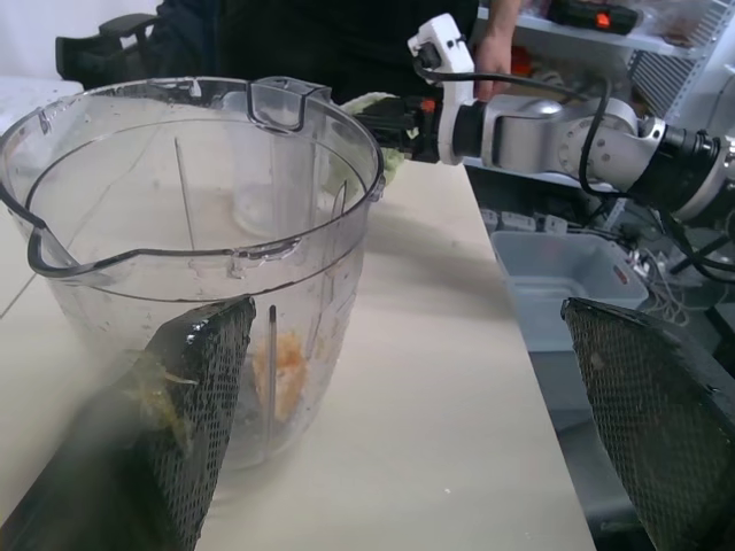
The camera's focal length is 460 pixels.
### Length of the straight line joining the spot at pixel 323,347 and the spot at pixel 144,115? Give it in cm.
13.0 cm

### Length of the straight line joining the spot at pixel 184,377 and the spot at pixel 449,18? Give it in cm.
36.6 cm

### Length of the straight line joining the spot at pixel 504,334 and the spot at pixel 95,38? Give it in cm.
94.7 cm

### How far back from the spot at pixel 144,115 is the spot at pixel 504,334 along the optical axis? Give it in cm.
16.6 cm

